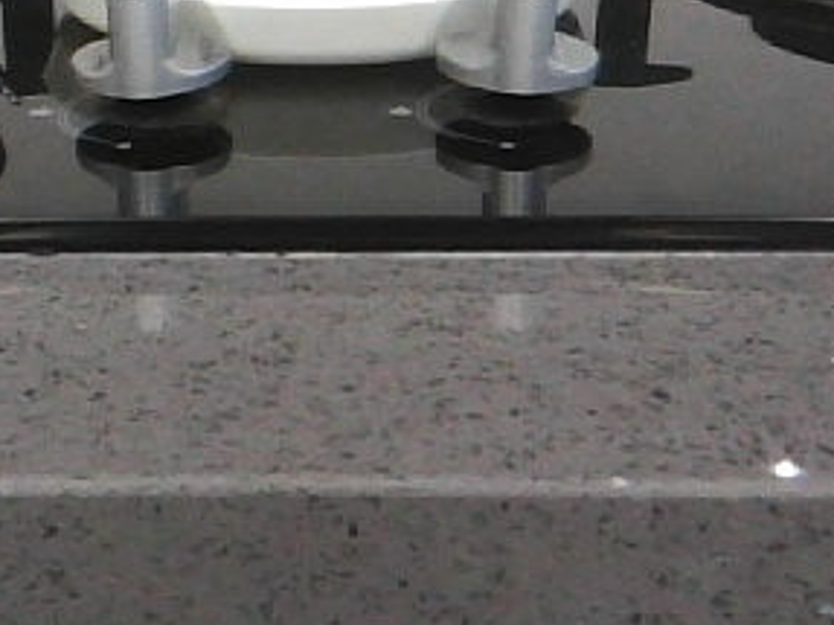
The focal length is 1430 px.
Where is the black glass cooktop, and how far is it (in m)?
(245, 56), 0.397 m
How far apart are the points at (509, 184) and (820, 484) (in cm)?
14.1
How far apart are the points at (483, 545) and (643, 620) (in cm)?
3.1
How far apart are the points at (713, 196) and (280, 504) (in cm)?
67.0
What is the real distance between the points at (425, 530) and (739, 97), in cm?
65.6
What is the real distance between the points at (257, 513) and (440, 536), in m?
0.030
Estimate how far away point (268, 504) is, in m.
0.234
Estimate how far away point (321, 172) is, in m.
0.861
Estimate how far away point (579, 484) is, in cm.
23.2
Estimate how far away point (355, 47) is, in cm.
39.3
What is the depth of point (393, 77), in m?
0.400
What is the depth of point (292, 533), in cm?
23.6
